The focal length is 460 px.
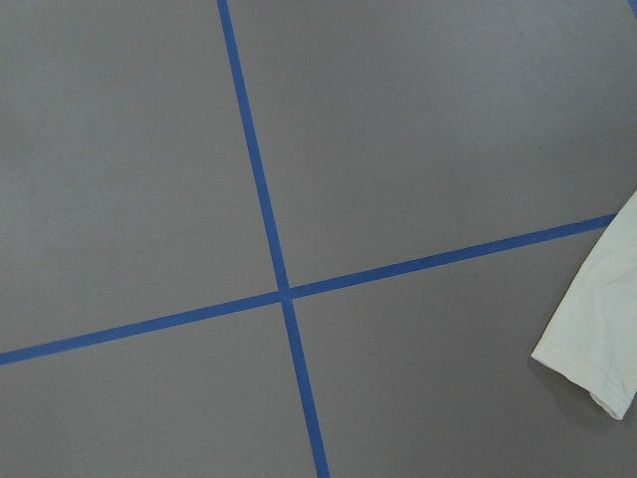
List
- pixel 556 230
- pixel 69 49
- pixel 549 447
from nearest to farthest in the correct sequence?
pixel 549 447 < pixel 556 230 < pixel 69 49

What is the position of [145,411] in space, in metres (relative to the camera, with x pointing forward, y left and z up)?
(0.375, 0.140, -0.138)

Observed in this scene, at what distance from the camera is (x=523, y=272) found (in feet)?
1.261

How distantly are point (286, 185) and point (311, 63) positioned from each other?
12.0cm

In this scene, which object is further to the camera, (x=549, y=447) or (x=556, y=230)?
(x=556, y=230)

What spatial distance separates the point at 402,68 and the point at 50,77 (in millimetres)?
332

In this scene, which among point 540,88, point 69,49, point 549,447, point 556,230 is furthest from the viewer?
point 69,49

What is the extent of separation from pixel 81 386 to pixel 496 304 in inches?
13.71

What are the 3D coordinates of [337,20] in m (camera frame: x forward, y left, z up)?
(0.437, -0.018, 0.209)

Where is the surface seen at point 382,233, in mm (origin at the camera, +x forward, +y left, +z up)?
(396, -54, 7)

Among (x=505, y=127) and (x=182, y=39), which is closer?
(x=505, y=127)

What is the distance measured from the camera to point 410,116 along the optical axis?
1.362 ft

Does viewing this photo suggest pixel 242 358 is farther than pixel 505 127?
No

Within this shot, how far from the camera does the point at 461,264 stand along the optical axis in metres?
0.388

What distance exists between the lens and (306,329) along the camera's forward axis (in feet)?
1.255

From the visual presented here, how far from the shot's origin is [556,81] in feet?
1.363

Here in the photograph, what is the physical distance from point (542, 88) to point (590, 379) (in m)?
0.251

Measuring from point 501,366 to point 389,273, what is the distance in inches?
4.53

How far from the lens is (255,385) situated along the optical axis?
1.232ft

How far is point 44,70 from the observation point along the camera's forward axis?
0.439m

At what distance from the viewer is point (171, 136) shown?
0.421 meters

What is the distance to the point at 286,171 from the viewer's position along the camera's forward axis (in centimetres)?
41.0
